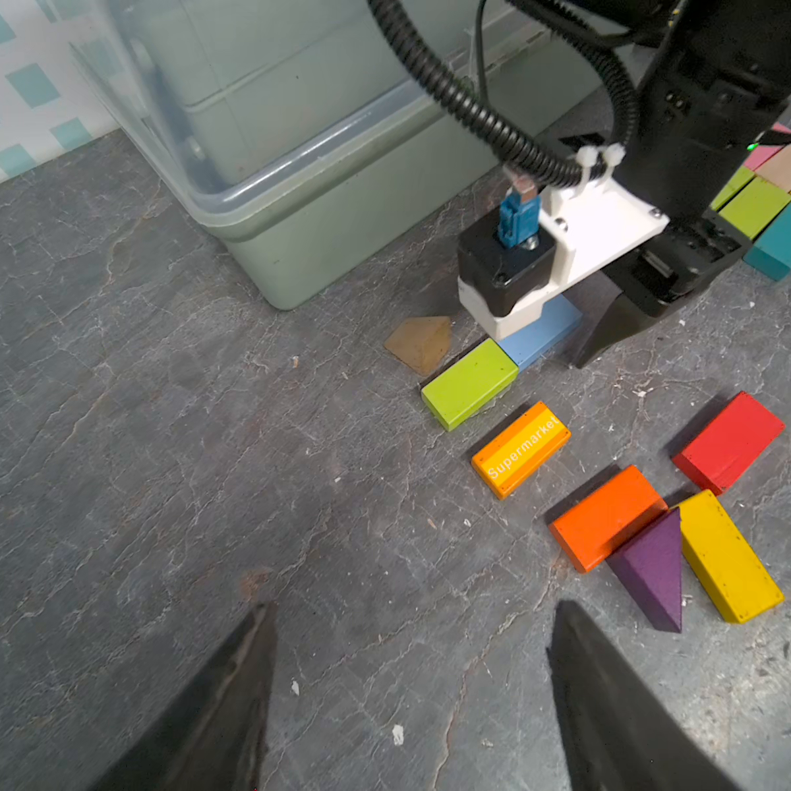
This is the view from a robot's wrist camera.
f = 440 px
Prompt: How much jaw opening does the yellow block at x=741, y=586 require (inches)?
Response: 1.3 in

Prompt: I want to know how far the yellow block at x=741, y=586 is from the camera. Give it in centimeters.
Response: 23.2 cm

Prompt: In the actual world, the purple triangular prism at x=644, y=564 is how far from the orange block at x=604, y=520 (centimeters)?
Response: 2.9 cm

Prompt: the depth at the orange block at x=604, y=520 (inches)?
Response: 9.9 in

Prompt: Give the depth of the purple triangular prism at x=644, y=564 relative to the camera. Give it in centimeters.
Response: 22.9 cm

